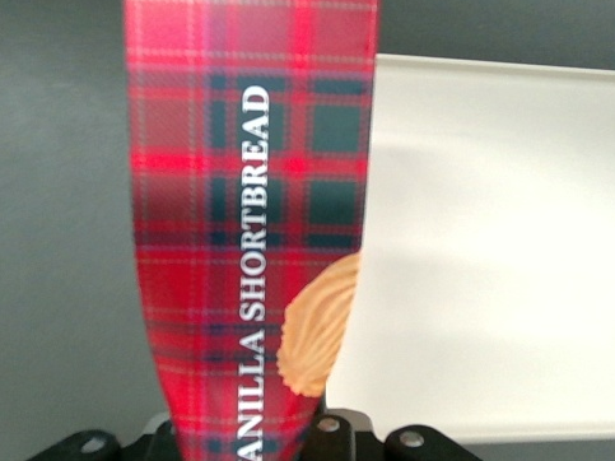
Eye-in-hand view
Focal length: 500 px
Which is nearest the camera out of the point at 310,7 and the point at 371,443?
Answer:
The point at 310,7, I think.
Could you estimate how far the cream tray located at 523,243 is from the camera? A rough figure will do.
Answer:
Around 14 in.
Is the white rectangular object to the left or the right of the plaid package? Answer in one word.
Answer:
Right
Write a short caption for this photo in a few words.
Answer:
Gripper with a tartan shortbread package
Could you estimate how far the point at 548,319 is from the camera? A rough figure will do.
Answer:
I'd estimate 14 in.
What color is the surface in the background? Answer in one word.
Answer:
Gray
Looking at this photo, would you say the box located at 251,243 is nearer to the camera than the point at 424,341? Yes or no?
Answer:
Yes.
